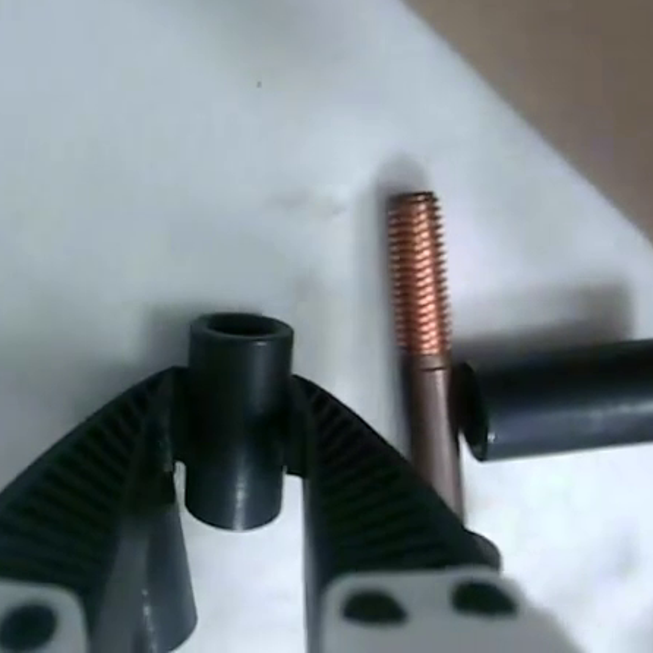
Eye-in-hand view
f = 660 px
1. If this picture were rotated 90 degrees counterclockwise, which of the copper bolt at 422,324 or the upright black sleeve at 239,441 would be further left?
the copper bolt
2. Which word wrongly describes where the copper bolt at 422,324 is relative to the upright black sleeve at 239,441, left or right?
left
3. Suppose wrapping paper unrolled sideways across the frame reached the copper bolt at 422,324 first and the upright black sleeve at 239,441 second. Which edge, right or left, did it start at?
right
